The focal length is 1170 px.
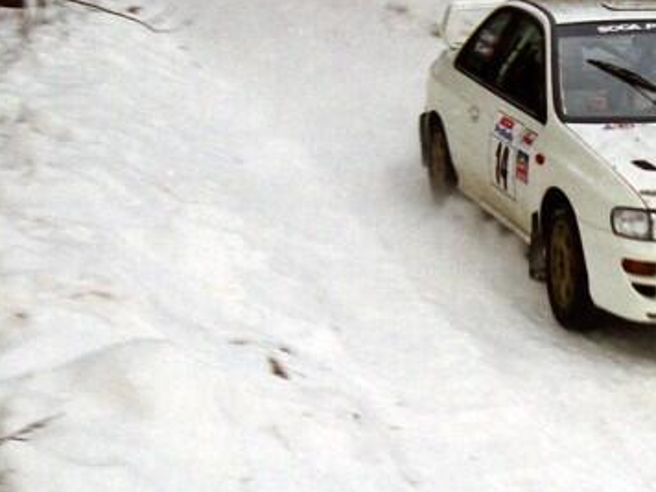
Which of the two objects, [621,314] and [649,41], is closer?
[621,314]

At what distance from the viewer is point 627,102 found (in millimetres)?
6397

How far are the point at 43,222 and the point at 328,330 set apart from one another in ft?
5.01

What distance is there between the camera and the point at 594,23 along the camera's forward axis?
6948mm

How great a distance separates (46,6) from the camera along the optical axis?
14.0 metres

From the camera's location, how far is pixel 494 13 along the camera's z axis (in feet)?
26.0

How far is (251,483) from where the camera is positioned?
3930mm

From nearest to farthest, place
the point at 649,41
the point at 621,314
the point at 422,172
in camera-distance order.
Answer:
the point at 621,314
the point at 649,41
the point at 422,172

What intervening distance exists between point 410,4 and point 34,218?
12.7 metres

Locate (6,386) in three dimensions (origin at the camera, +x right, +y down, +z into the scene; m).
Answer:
(-1.08, 0.47, 4.14)

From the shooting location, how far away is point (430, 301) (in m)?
6.58

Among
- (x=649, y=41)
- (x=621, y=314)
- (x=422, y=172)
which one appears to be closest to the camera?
(x=621, y=314)

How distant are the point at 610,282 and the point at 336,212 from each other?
333 centimetres

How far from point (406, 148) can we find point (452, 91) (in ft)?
7.89

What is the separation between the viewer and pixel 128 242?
241 inches

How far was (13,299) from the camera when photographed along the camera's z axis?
4.74 meters

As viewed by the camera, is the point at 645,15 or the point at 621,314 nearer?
the point at 621,314

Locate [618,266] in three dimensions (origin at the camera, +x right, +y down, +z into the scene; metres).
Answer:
(1.36, 0.10, 5.42)

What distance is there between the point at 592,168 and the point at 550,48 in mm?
1348

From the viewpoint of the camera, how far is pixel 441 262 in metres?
7.29

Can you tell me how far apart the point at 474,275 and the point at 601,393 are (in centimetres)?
181

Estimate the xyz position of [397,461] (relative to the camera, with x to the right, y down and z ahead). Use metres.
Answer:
(0.27, 0.82, 4.56)
